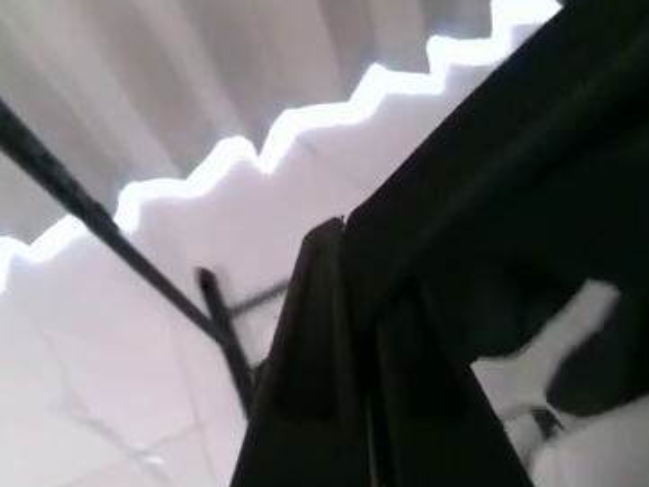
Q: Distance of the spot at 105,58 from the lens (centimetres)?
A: 114.9 centimetres, roughly.
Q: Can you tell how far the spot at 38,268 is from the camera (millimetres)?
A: That's 1343 millimetres.
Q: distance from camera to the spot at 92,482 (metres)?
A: 1.083 metres or so.
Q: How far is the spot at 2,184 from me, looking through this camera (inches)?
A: About 50.2 inches.
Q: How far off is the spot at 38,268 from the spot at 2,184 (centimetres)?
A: Estimated: 21.1 centimetres.
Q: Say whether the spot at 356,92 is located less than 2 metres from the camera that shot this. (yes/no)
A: yes
